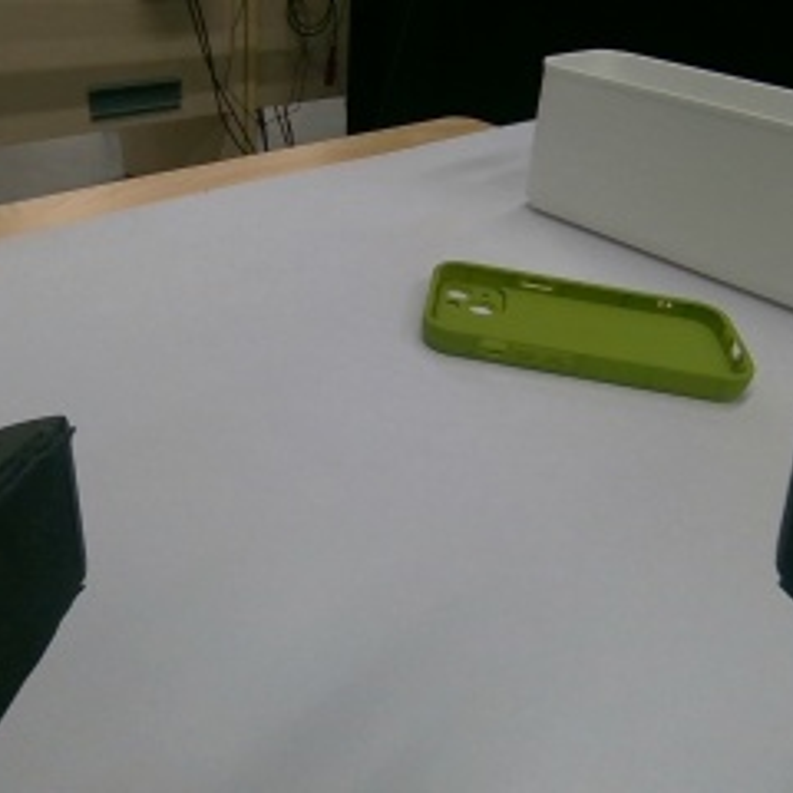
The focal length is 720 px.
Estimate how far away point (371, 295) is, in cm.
37.6
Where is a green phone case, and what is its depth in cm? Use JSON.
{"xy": [659, 341], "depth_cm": 35.3}
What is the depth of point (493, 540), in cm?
24.1
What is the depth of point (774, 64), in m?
0.905
